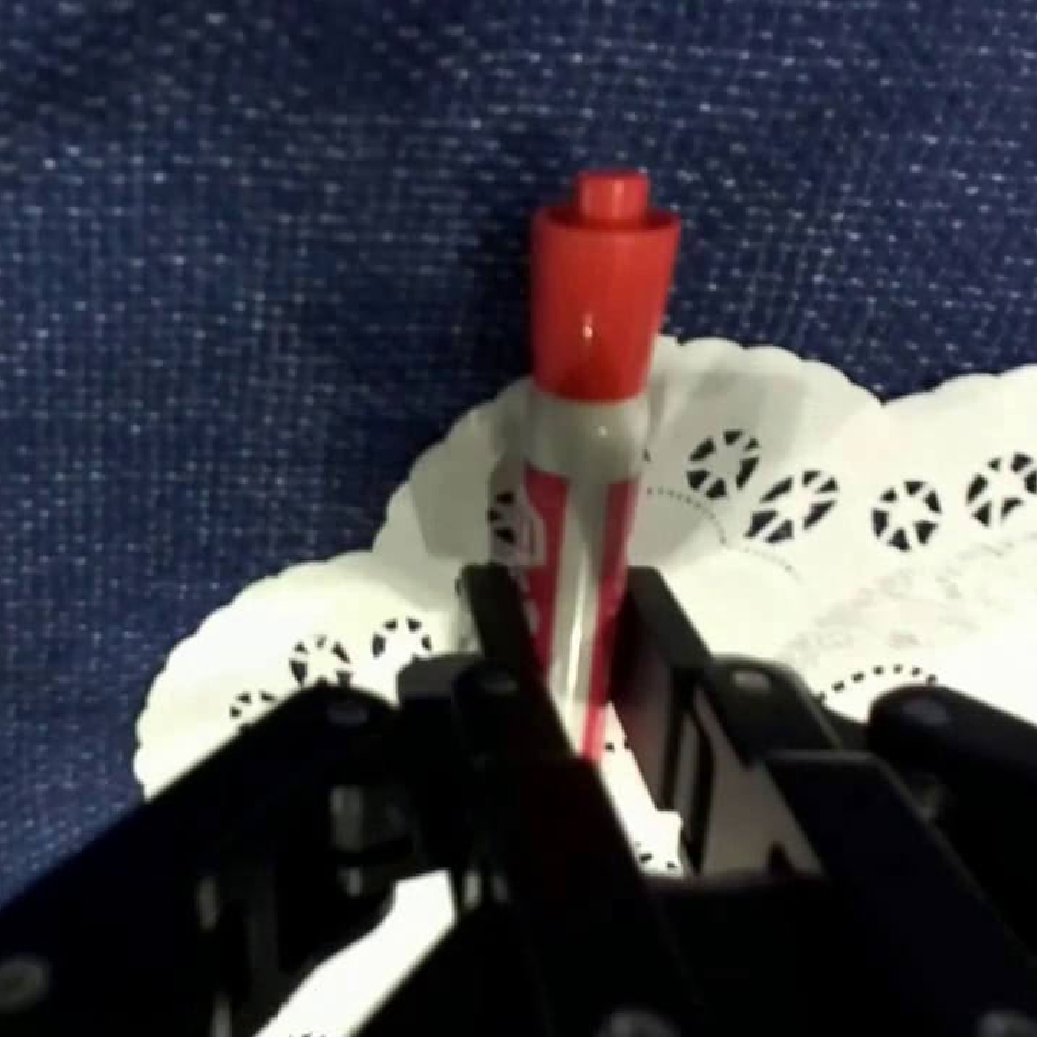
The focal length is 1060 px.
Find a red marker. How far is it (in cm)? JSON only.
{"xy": [605, 239], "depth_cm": 13.0}
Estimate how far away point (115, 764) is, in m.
0.196
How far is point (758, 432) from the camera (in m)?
0.163
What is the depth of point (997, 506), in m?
0.170
